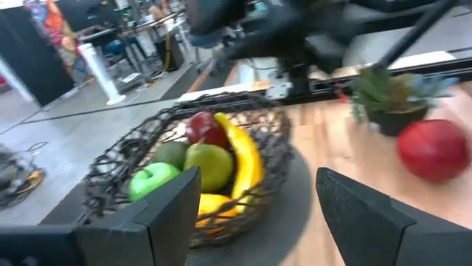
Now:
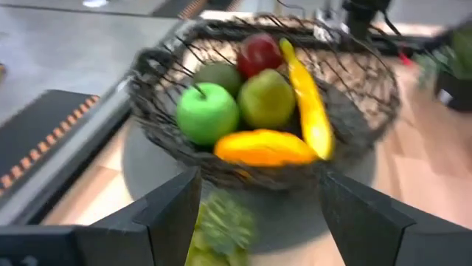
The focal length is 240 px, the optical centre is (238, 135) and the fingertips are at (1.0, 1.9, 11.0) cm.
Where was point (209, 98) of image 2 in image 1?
[154, 176]
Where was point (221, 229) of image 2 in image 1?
out of view
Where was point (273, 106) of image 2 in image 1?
[207, 171]
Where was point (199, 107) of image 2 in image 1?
[145, 185]
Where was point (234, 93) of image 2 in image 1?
[182, 166]
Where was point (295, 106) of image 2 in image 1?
[234, 166]
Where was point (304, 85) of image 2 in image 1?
[240, 145]
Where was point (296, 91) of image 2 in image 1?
[236, 151]
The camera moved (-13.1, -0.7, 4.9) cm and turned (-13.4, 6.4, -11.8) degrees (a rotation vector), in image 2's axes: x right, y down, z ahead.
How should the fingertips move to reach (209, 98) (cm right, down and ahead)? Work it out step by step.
Same point in image 1: (154, 176)
Lens distortion: small
Without the rotation = (154, 176) rotated by (13.4, -6.4, 11.8) degrees = (122, 99)
Parallax in x = 122 - 209 = -87 px
Pixels from centre = 122 - 238 = -116 px
Depth = (focal length * move right - pixels from centre * move ahead) / parallax = (240 * (-13.1) - (-116) * 4.9) / (-87) = (-3144 - (-568.4)) / (-87) = -2575.6 / (-87) = 29.6 cm
Right of the camera = (x - centre x) * depth / focal length = (209 - 238) * 29.6 / 240 = -3.6 cm
Down from the camera = (y - centre y) * depth / focal length = (98 - 135) * 29.6 / 240 = -4.6 cm
Offset = (right, down, depth) - fingertips = (-3.6, -4.6, 29.6) - (1.0, 1.9, 11.0) = (-4.6, -6.5, 18.6) cm
Is that point where the fingertips would close? no
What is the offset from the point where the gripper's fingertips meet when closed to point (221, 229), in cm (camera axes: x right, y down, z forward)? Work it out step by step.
Same point in image 1: out of view, so can't triangulate
Estimated depth: about 20.4 cm
Right of the camera = (x - centre x) * depth / focal length = (221 - 238) * 20.4 / 240 = -1.4 cm
Down from the camera = (y - centre y) * depth / focal length = (229 - 135) * 20.4 / 240 = 8.0 cm
Offset = (right, down, depth) - fingertips = (-1.4, 8.0, 20.4) - (1.0, 1.9, 11.0) = (-2.4, 6.1, 9.4) cm
Is that point where the fingertips would close? no
